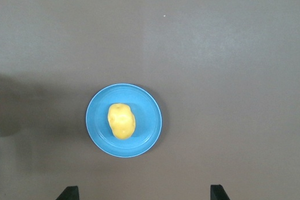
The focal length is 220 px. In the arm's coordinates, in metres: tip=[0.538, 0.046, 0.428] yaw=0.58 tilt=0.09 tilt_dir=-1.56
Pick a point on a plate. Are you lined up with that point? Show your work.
Plate: pixel (147, 136)
Going straight down, the gripper lands at: (161, 99)
Error right in the image ≈ -0.037 m
Error up in the image ≈ -0.097 m
Image right, in the arm's axes = (cos(yaw), sin(yaw)) = (cos(0.58), sin(0.58)) = (0.836, 0.548)
Image up, in the arm's axes = (-sin(yaw), cos(yaw)) = (-0.548, 0.836)
Move = error right × image right + error up × image up = -0.037 × (0.836, 0.548) + (-0.097) × (-0.548, 0.836) = (0.022, -0.101) m
Target = tip + move = (0.538, 0.046) + (0.022, -0.101) = (0.560, -0.055) m
Distance to move = √(0.022² + (-0.101)²) = 0.103 m
Lined up (within 0.02 m)? 0.103 ≥ 0.02, so no
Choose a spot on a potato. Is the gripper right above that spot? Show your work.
Potato: pixel (121, 121)
Going straight down, the gripper lands at: (161, 99)
Error right in the image ≈ -0.096 m
Error up in the image ≈ -0.042 m
Image right, in the arm's axes = (cos(yaw), sin(yaw)) = (cos(0.58), sin(0.58)) = (0.836, 0.548)
Image up, in the arm's axes = (-sin(yaw), cos(yaw)) = (-0.548, 0.836)
Move = error right × image right + error up × image up = -0.096 × (0.836, 0.548) + (-0.042) × (-0.548, 0.836) = (-0.057, -0.088) m
Target = tip + move = (0.538, 0.046) + (-0.057, -0.088) = (0.481, -0.042) m
Distance to move = √((-0.057)² + (-0.088)²) = 0.105 m
Lined up (within 0.02 m)? 0.105 ≥ 0.02, so no
